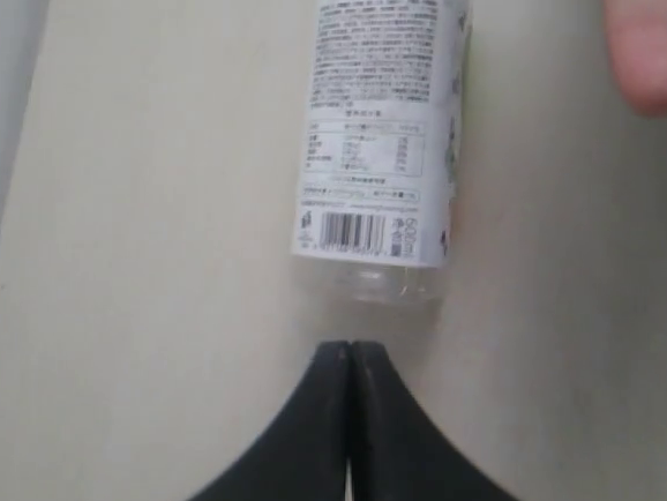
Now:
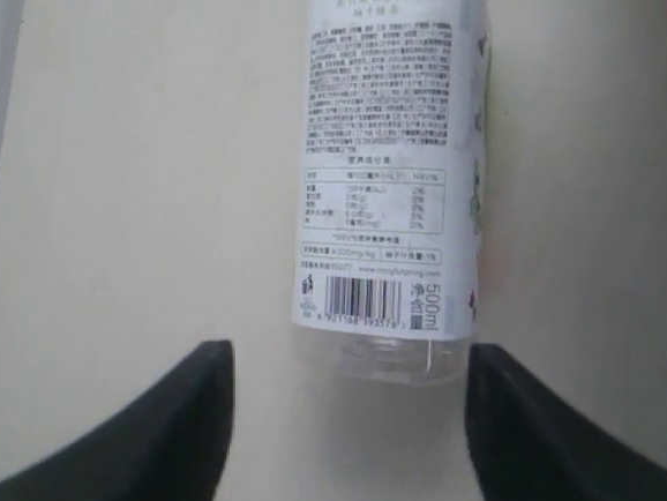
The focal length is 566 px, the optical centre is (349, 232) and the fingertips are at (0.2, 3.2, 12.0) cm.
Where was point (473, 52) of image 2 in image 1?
[454, 26]
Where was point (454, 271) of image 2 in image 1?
[429, 209]
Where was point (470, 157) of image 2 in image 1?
[447, 114]
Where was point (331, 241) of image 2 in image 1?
[328, 183]
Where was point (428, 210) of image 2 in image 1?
[410, 156]
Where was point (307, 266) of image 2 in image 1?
[307, 204]
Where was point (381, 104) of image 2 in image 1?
[375, 66]
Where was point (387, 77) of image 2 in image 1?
[381, 44]
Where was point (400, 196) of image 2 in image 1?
[387, 144]
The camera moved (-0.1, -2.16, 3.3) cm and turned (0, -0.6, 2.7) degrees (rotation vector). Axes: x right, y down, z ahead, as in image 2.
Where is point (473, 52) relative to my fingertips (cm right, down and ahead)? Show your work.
In image 1: (454, 26)
Lens distortion: small
With the camera's turn undone = (454, 26) rotated by (0, 0.6, -2.7) degrees = (450, 21)
Shift in y = 21 - 52 = -31 px
Pixels from centre = 21 - 232 = -211 px
Depth = (focal length * move down - pixels from centre * move ahead) / shift = (566 * (-2.16) - (-211) * 3.3) / (-31) = (-1222.56 - (-696.3)) / (-31) = -526.26 / (-31) = 17.0 cm
Right of the camera = (x - centre x) * depth / focal length = (473 - 349) * 17.0 / 566 = 3.7 cm
Down from the camera = (y - centre y) * depth / focal length = (52 - 232) * 17.0 / 566 = -5.4 cm
Offset = (right, down, depth) - fingertips = (3.7, -5.4, 17.0) - (0.2, 3.2, 12.0) = (3.5, -8.6, 5.0) cm
Would the fingertips close on that exact spot? no
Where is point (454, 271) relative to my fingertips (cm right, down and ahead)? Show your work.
In image 1: (429, 209)
Lens distortion: small
With the camera's turn undone = (429, 209) rotated by (0, 0.6, -2.7) degrees = (434, 205)
Shift in y = 205 - 271 = -66 px
Pixels from centre = 205 - 232 = -27 px
Depth = (focal length * move down - pixels from centre * move ahead) / shift = (566 * (-2.16) - (-27) * 3.3) / (-66) = (-1222.56 - (-89.1)) / (-66) = -1133.46 / (-66) = 17.2 cm
Right of the camera = (x - centre x) * depth / focal length = (454 - 349) * 17.2 / 566 = 3.2 cm
Down from the camera = (y - centre y) * depth / focal length = (271 - 232) * 17.2 / 566 = 1.2 cm
Offset = (right, down, depth) - fingertips = (3.2, 1.2, 17.2) - (0.2, 3.2, 12.0) = (3.0, -2.0, 5.2) cm
Would the fingertips close on that exact spot? no
